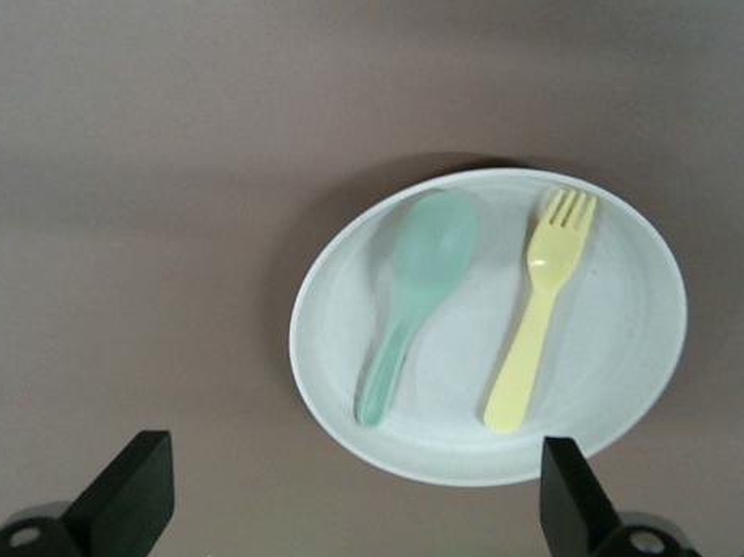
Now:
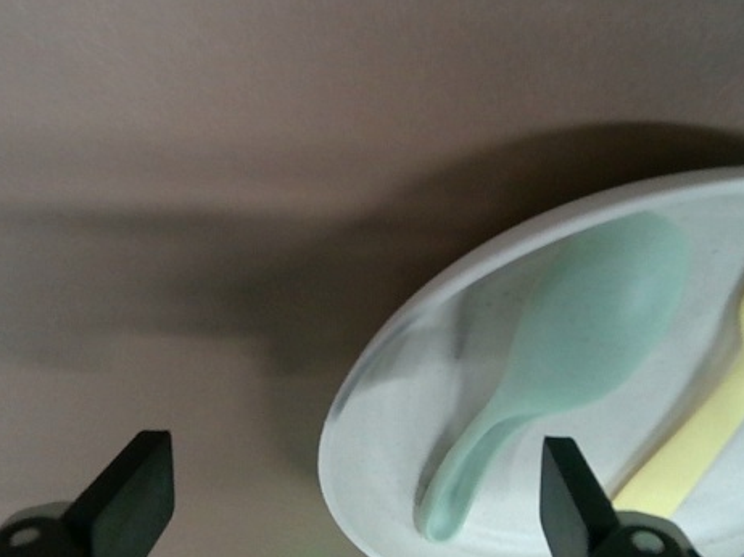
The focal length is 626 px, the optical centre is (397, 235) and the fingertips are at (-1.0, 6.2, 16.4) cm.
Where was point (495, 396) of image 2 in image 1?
[392, 311]
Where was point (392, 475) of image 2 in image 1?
[338, 374]
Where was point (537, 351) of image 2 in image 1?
[408, 274]
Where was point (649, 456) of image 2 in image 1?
[502, 366]
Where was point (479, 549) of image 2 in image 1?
[399, 441]
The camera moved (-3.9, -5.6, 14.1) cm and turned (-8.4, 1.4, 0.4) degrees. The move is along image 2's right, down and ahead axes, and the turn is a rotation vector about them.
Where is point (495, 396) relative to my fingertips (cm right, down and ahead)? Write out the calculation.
Same point in image 1: (392, 311)
Lens distortion: small
With the camera's turn undone = (392, 311) rotated by (8.4, -1.4, -0.4) degrees = (377, 219)
Parallax in y = 219 - 396 = -177 px
Pixels from centre = 219 - 235 = -16 px
Depth = (focal length * move down - pixels from centre * move ahead) / parallax = (626 * (-5.6) - (-16) * 14.1) / (-177) = (-3505.6 - (-225.6)) / (-177) = -3280 / (-177) = 18.5 cm
Right of the camera = (x - centre x) * depth / focal length = (495 - 397) * 18.5 / 626 = 2.9 cm
Down from the camera = (y - centre y) * depth / focal length = (396 - 235) * 18.5 / 626 = 4.8 cm
From the fingertips = (right, down, depth) - fingertips = (2.9, 4.8, 18.5) - (-1.0, 6.2, 16.4) = (3.9, -1.4, 2.1) cm
Between the fingers? no
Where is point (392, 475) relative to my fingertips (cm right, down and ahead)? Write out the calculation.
Same point in image 1: (338, 374)
Lens distortion: small
With the camera's turn undone = (338, 374) rotated by (8.4, -1.4, -0.4) degrees = (325, 281)
Parallax in y = 281 - 475 = -194 px
Pixels from centre = 281 - 235 = 46 px
Depth = (focal length * move down - pixels from centre * move ahead) / parallax = (626 * (-5.6) - 46 * 14.1) / (-194) = (-3505.6 - 648.6) / (-194) = -4154.2 / (-194) = 21.4 cm
Right of the camera = (x - centre x) * depth / focal length = (392 - 397) * 21.4 / 626 = -0.2 cm
Down from the camera = (y - centre y) * depth / focal length = (475 - 235) * 21.4 / 626 = 8.2 cm
From the fingertips = (right, down, depth) - fingertips = (-0.2, 8.2, 21.4) - (-1.0, 6.2, 16.4) = (0.8, 2.0, 5.0) cm
Between the fingers? no
